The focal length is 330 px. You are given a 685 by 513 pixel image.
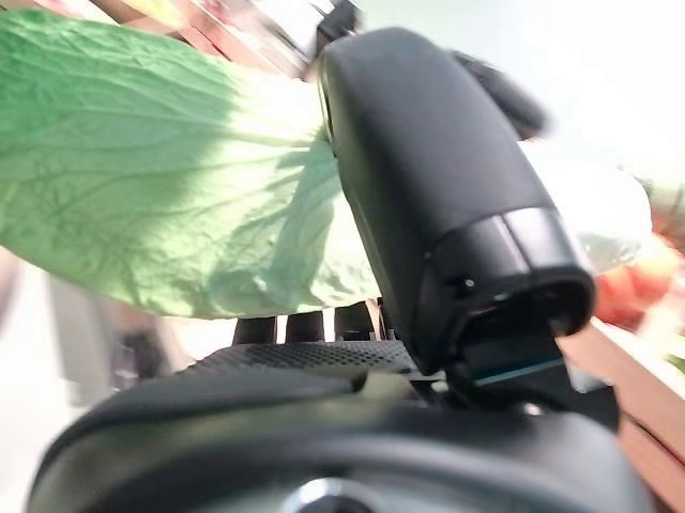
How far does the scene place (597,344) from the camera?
40.2 centimetres

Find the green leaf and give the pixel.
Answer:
(161, 182)

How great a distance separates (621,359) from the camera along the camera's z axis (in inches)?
15.17

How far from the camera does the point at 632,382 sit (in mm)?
381

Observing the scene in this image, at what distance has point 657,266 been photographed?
43.4 cm

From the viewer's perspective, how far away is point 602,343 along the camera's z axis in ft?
1.307
